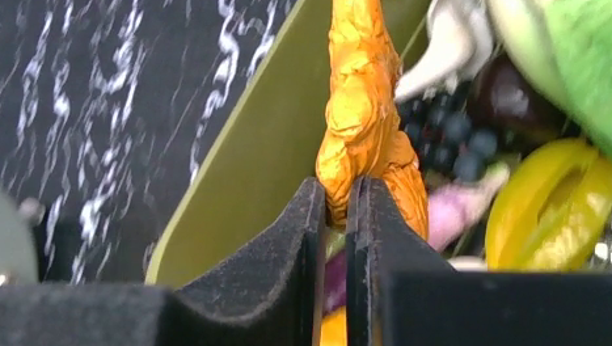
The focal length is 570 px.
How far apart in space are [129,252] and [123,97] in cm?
15.7

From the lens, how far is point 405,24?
0.367m

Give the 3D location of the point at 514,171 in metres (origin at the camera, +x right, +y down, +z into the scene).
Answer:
(0.124, -0.001, 0.328)

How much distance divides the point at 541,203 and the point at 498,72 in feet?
0.260

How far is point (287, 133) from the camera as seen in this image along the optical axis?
1.082 feet

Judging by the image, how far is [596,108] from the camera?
0.778 feet

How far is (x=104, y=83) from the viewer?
615mm

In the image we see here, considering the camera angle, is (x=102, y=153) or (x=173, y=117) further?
(x=102, y=153)

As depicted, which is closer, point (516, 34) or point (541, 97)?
point (516, 34)

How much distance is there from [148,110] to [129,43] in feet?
0.282

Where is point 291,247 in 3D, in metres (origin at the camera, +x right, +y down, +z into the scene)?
(-0.002, 0.012, 0.096)

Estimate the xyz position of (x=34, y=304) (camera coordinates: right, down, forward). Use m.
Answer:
(-0.016, 0.007, 0.035)

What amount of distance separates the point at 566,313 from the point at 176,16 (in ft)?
1.943

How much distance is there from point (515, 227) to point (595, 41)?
11.9 cm

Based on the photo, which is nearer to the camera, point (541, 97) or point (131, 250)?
point (541, 97)

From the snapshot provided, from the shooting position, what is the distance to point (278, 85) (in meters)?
0.308

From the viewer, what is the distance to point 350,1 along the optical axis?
16.7cm

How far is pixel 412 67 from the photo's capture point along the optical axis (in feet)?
1.246

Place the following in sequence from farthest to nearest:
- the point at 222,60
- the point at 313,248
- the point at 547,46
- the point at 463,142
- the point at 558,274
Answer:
the point at 222,60, the point at 463,142, the point at 547,46, the point at 313,248, the point at 558,274

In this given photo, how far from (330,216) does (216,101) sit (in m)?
0.413

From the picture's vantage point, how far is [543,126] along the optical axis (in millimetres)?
311

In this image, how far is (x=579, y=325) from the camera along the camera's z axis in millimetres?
32

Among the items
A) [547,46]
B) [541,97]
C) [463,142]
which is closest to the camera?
[547,46]
